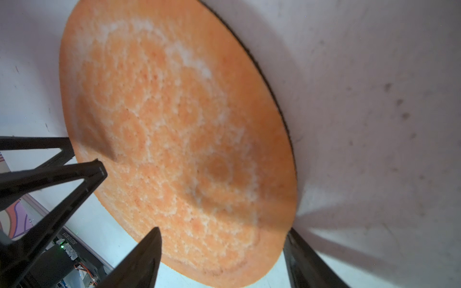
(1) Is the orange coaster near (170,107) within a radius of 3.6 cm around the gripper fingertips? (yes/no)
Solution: no
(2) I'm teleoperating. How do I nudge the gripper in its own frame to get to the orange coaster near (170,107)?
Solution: 2.9 cm left, 6.6 cm up, 2.1 cm forward
